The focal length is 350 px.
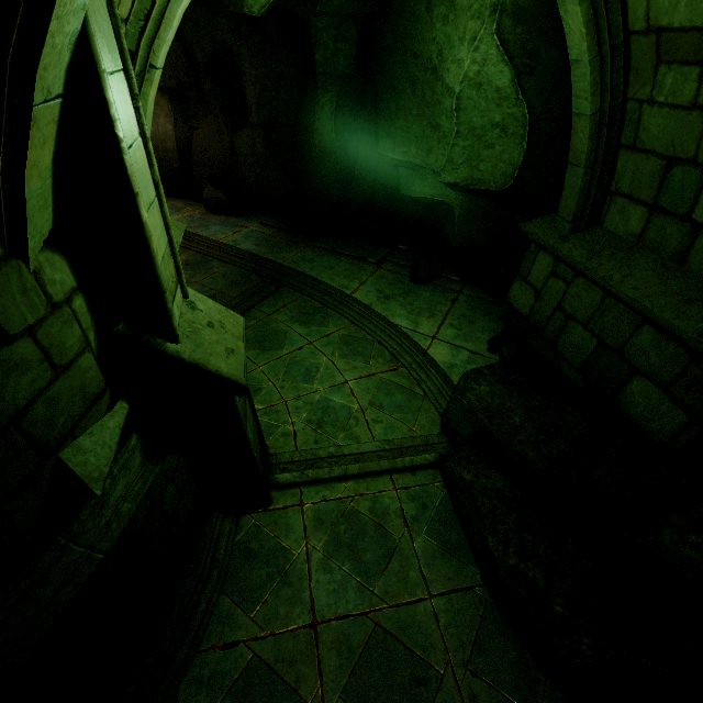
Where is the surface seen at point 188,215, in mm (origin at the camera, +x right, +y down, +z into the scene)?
(-4775, -3971, 10289)

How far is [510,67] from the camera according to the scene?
14.4 feet

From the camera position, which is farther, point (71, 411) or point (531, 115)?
point (531, 115)

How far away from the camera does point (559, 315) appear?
19.4 ft

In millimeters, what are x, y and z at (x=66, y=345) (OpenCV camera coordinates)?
(-1612, -34, 1988)

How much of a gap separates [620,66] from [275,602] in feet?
22.9

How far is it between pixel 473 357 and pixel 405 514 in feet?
10.4

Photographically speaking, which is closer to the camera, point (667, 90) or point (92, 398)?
point (92, 398)

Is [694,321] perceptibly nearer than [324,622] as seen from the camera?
No

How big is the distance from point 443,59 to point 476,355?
4.58 metres

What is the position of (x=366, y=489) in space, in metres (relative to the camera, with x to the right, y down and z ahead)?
(0.19, 1.77, 4.51)

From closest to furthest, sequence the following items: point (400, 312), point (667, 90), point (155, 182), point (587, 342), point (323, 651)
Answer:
point (155, 182), point (323, 651), point (667, 90), point (587, 342), point (400, 312)

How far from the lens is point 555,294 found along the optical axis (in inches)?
236

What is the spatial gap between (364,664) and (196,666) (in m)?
1.49

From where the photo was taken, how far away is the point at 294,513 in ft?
13.8

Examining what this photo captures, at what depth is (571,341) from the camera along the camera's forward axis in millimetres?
5719

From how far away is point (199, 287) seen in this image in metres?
7.87

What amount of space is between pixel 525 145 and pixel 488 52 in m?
1.37

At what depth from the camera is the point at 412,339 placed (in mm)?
6559

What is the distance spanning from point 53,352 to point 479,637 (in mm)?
4281

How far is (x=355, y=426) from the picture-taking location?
5262 millimetres

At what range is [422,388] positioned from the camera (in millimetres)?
5969

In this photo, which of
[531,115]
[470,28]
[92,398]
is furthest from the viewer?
[531,115]
